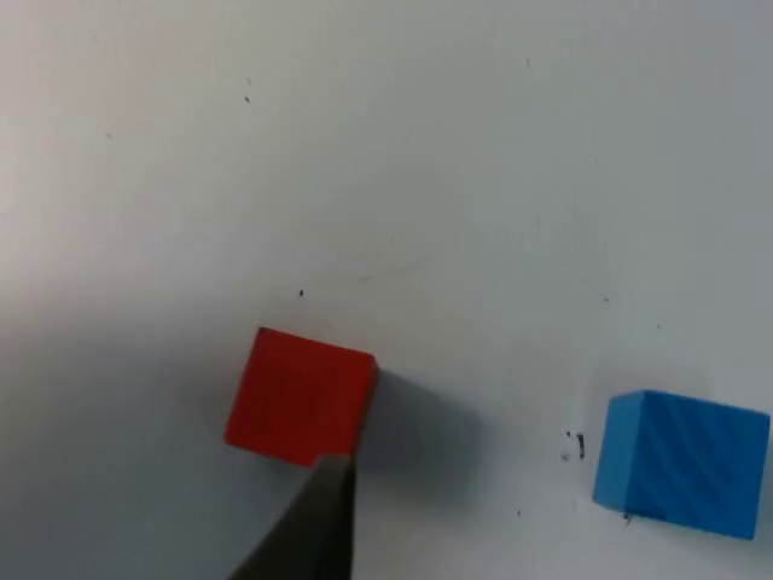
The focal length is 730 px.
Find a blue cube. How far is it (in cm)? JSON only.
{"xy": [684, 462], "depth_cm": 28.3}
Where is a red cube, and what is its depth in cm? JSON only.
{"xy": [302, 398], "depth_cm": 29.4}
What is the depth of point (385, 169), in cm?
37.1
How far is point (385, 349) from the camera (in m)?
0.349
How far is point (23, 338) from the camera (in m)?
0.356
